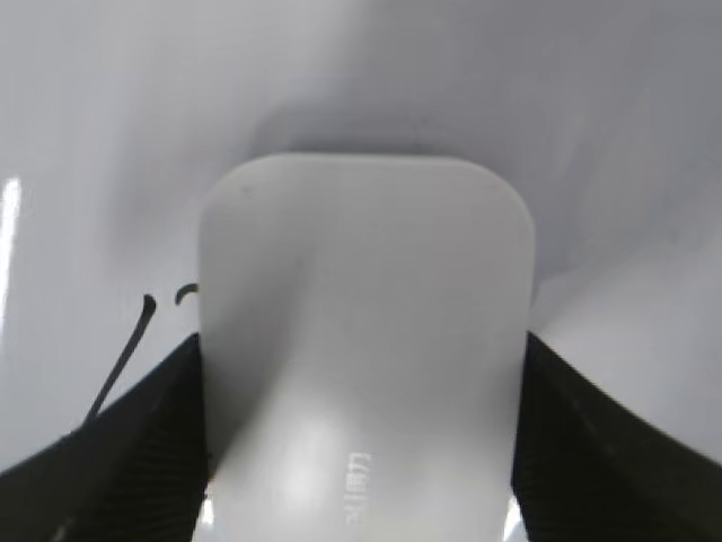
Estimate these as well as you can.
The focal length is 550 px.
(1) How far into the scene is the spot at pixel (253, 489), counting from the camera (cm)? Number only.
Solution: 10.6
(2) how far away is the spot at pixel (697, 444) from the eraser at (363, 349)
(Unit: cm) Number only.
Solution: 11.5
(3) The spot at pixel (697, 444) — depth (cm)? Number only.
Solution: 15.7
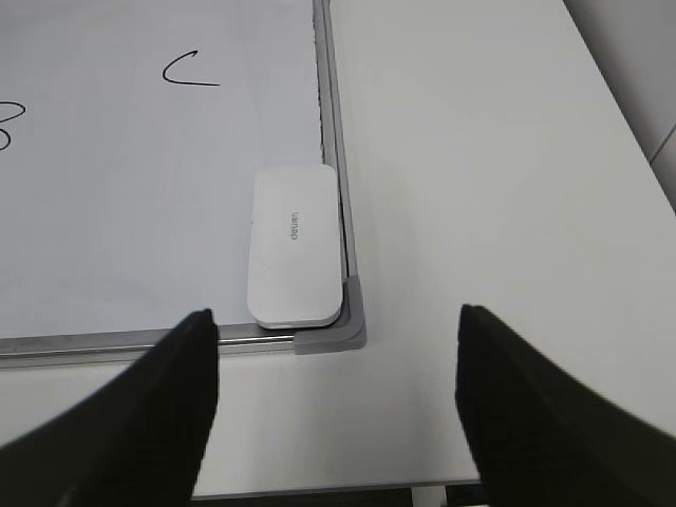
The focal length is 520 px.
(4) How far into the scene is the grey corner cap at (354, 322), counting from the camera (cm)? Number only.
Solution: 32.6
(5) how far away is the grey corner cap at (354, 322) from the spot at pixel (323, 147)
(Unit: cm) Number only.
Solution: 16.1
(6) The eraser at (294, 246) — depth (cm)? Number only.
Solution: 35.4
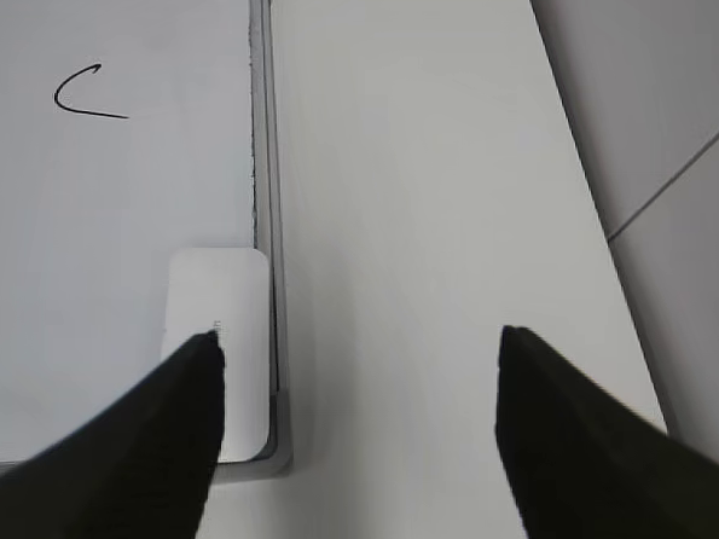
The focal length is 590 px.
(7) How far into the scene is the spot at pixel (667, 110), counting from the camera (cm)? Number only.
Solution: 40.0
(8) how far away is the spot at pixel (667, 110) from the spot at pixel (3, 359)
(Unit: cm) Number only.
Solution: 44.9
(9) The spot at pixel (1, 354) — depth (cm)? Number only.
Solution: 35.3
